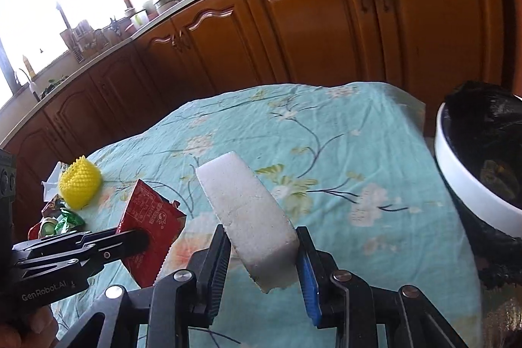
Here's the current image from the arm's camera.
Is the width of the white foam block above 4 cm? No.
